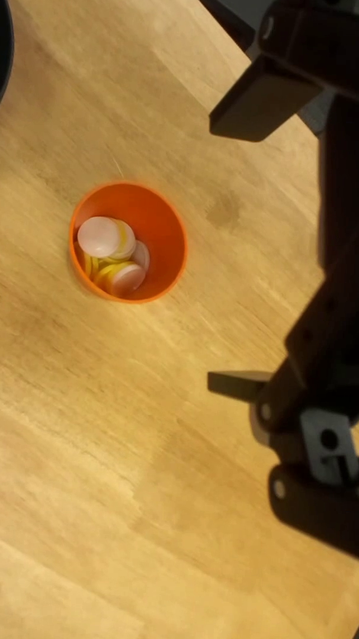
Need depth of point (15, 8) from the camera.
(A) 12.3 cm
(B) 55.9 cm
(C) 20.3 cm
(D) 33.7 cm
D

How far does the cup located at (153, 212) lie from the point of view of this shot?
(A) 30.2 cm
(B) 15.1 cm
A

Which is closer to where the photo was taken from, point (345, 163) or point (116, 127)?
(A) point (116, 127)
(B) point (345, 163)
B

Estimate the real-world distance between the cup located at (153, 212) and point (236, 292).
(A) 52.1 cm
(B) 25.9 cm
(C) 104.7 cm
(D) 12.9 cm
D

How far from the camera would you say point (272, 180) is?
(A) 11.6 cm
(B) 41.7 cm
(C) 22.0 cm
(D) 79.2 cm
B

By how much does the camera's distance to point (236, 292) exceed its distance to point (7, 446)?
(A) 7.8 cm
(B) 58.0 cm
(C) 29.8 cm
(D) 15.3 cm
A

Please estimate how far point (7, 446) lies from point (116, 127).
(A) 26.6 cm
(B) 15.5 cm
A

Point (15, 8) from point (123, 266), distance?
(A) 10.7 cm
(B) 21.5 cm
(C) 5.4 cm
B

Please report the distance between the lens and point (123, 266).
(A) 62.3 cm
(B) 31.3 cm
B

